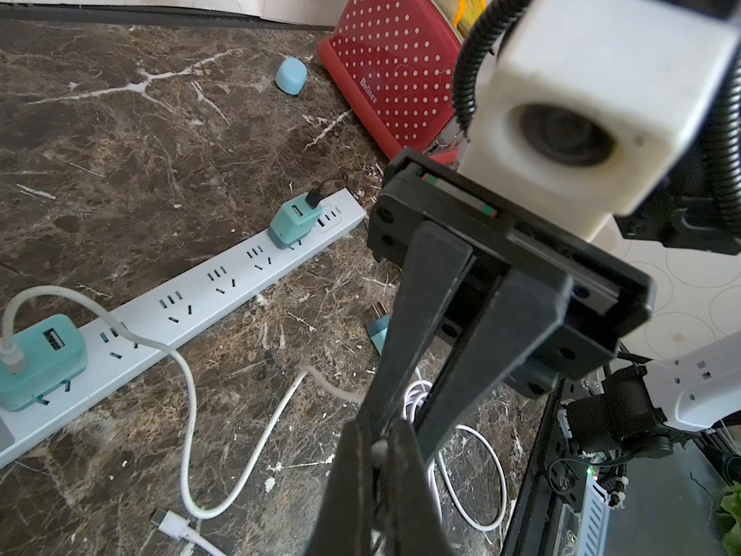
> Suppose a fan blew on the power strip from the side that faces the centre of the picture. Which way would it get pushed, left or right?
Left.
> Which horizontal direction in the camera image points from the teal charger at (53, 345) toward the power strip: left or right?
Right.
